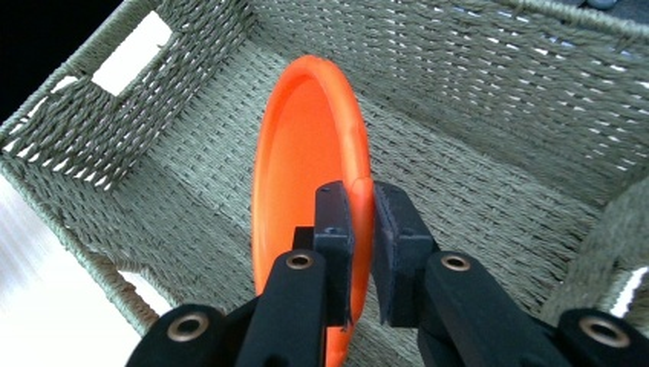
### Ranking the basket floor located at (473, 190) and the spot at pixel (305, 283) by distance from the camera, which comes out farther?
That's the basket floor located at (473, 190).

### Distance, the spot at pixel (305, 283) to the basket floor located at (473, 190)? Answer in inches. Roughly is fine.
About 9 in.

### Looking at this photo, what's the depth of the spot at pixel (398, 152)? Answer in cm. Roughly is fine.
That's 29 cm.

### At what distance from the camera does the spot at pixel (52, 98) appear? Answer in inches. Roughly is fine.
Roughly 10 in.

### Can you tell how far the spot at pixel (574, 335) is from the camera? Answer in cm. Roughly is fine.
5 cm.

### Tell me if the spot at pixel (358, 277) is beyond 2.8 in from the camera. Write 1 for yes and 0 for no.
1

